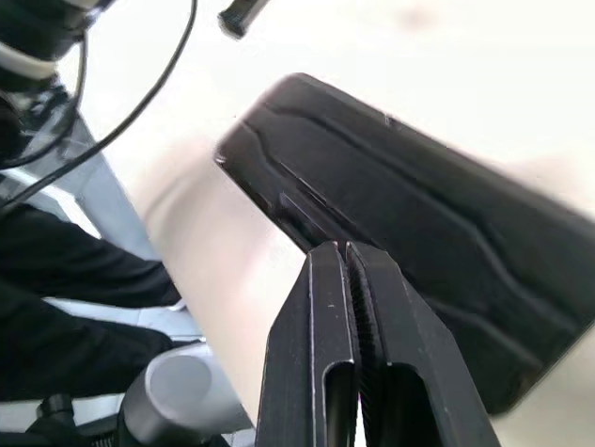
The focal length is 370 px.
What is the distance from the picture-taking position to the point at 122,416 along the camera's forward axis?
14.25 inches

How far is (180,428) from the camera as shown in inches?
13.87

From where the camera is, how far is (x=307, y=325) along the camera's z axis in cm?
6.4

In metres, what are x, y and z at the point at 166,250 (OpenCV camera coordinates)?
(-0.091, 0.019, 0.258)

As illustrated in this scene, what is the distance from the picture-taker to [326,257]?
8.1 centimetres

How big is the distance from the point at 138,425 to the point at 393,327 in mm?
378

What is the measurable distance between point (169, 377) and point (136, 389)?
33 millimetres

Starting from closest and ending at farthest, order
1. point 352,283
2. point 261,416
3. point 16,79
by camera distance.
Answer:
1. point 261,416
2. point 352,283
3. point 16,79

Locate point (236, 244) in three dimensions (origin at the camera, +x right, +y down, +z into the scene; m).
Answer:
(-0.037, 0.013, 0.225)

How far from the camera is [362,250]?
81mm

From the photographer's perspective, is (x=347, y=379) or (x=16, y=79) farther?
(x=16, y=79)

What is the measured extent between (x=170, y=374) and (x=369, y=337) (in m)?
0.373

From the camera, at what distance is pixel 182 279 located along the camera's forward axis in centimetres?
23.9

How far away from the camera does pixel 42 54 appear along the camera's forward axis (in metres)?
0.208

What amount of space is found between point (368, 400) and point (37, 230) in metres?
0.941

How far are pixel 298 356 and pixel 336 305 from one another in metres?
0.012

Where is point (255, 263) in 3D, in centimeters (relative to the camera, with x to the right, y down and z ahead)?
(-2.4, 2.3, 21.2)

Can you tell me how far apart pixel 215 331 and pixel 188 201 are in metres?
0.100

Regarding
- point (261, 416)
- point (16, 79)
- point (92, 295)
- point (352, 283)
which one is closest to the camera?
point (261, 416)

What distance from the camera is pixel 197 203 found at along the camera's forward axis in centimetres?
26.0

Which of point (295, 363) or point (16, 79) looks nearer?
point (295, 363)

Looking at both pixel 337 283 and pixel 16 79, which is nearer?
pixel 337 283

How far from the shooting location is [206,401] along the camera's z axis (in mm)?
373
